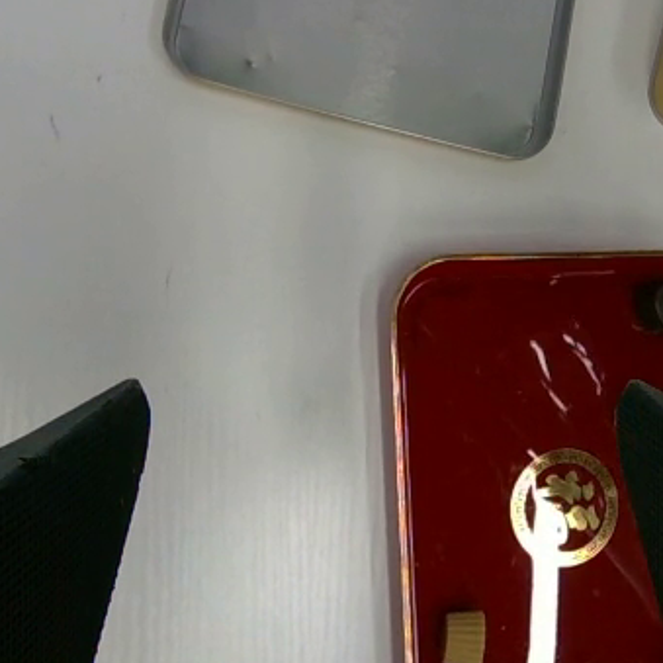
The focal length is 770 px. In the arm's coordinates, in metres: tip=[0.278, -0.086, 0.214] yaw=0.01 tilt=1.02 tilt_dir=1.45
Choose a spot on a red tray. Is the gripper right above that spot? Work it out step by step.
Red tray: pixel (517, 349)
Spot straight below the gripper: (290, 408)
Offset right in the picture ≈ 0.107 m
Offset up in the picture ≈ 0.029 m
Picture right, in the arm's axes = (cos(yaw), sin(yaw)) = (cos(0.01), sin(0.01)) = (1.000, 0.010)
Picture up, in the arm's axes = (-sin(yaw), cos(yaw)) = (-0.010, 1.000)
Move = offset right × picture right + offset up × picture up = 0.107 × (1.000, 0.010) + 0.029 × (-0.010, 1.000) = (0.107, 0.030) m
Goal = tip + move = (0.278, -0.086) + (0.107, 0.030) = (0.385, -0.056) m
Length of the move = √(0.107² + 0.030²) = 0.111 m
Lined up (within 0.02 m)? 0.111 ≥ 0.02, so no
